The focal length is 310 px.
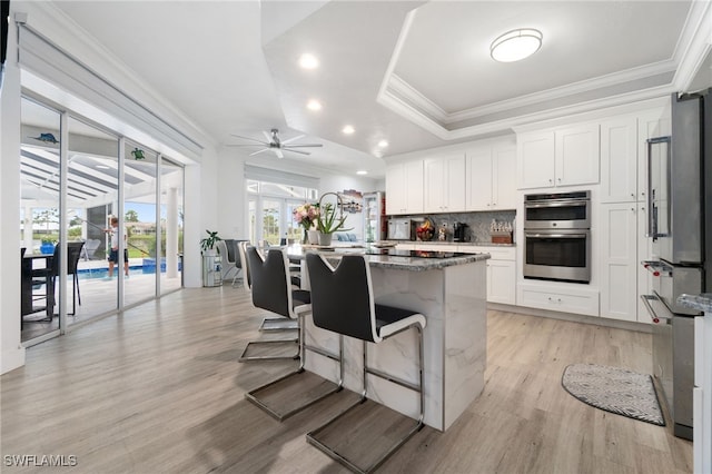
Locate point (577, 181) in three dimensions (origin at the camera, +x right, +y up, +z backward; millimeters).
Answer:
(2574, 639, -3594)

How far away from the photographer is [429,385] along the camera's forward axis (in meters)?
1.71

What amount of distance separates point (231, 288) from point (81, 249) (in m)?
2.47

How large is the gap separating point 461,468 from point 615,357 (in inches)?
84.1

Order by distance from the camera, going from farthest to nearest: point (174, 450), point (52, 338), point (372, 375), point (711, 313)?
point (52, 338)
point (372, 375)
point (174, 450)
point (711, 313)

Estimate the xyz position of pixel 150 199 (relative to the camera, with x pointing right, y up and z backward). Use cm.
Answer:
(-331, 60, -499)

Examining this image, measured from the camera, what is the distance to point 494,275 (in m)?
4.25

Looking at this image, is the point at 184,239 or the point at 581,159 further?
the point at 184,239

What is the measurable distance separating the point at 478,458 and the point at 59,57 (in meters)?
4.33

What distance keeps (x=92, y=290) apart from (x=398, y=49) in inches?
182

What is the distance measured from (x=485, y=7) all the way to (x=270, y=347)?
3350mm

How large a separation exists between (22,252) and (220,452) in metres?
2.96

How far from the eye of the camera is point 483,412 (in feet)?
6.05

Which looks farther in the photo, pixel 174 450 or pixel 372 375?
pixel 372 375

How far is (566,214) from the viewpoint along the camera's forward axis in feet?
12.1

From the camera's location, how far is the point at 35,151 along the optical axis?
3.05 metres

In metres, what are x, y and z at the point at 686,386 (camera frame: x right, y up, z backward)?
(1.68, -0.76, -1.58)

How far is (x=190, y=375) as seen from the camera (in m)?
2.30

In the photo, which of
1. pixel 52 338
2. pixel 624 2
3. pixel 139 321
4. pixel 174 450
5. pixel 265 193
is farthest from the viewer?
pixel 265 193

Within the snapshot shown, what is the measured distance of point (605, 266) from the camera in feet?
11.4

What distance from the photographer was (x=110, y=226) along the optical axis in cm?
414

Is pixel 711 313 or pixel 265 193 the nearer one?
pixel 711 313

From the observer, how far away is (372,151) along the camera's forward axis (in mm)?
5254
